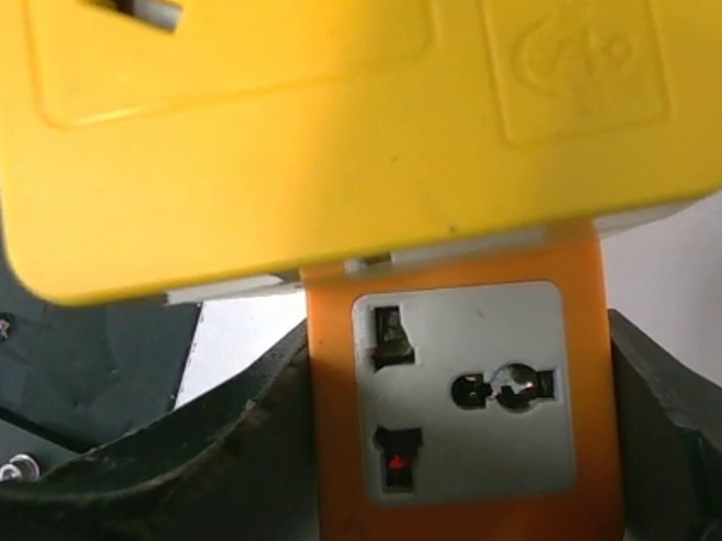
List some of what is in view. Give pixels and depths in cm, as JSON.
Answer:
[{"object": "orange socket strip", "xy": [468, 420], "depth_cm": 11.6}]

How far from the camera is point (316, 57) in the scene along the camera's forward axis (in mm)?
69

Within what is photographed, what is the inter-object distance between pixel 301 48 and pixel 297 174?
0.038 feet

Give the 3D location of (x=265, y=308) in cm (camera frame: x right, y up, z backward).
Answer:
(-3.2, -1.3, -26.6)

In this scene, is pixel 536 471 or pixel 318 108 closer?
pixel 318 108

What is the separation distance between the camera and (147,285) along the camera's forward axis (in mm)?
73

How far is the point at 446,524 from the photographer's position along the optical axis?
11.6cm

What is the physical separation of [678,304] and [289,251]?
0.584 feet

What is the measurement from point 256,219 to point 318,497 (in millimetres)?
64

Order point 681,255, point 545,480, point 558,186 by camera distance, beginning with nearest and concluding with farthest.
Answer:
point 558,186 → point 545,480 → point 681,255

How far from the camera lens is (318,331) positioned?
12.2 cm

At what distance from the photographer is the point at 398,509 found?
117 millimetres

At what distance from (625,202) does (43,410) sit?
11.09 inches

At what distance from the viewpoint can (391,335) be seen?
0.120 m

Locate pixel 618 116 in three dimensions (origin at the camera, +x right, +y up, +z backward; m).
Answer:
(0.024, 0.014, -0.065)

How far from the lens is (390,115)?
68 millimetres

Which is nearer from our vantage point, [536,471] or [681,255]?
[536,471]

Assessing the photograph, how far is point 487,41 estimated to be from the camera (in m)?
0.066
